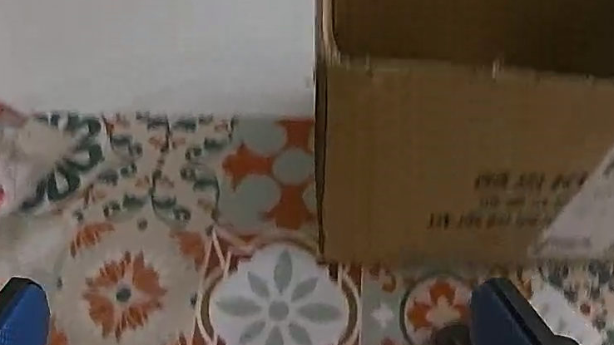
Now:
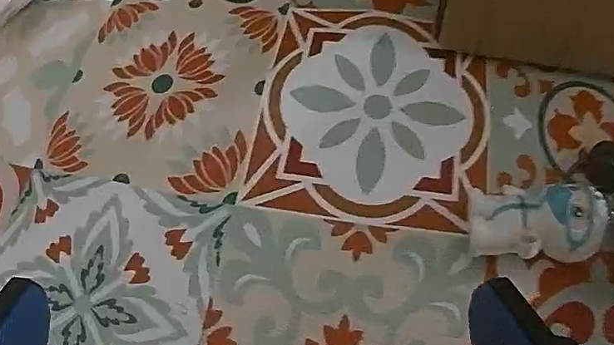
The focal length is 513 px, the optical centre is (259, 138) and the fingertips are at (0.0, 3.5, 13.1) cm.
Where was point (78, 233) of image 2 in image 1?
out of view
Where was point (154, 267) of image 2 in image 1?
out of view
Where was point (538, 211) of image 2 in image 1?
out of view
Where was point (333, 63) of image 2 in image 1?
[246, 278]
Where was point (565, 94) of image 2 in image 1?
[424, 285]
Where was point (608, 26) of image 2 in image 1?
[452, 242]
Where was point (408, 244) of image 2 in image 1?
out of view
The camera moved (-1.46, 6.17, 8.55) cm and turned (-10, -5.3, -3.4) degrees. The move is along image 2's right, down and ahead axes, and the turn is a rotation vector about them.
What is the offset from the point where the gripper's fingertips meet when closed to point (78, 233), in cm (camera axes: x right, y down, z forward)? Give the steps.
Same point in image 1: out of view, so can't triangulate
Depth ≈ 19.1 cm
Right of the camera ≈ -7.1 cm
Down from the camera ≈ 3.7 cm
Offset = (right, down, depth) − fingertips = (-7.1, 3.7, 19.1) − (0.0, 3.5, 13.1) = (-7.1, 0.2, 6.0) cm
Between the fingers? no
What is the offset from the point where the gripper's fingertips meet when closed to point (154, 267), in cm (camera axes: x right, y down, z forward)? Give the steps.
Same point in image 1: out of view, so can't triangulate
Depth ≈ 18.1 cm
Right of the camera ≈ -3.8 cm
Down from the camera ≈ 4.7 cm
Offset = (right, down, depth) − fingertips = (-3.8, 4.7, 18.1) − (0.0, 3.5, 13.1) = (-3.8, 1.2, 5.0) cm
Between the fingers? no
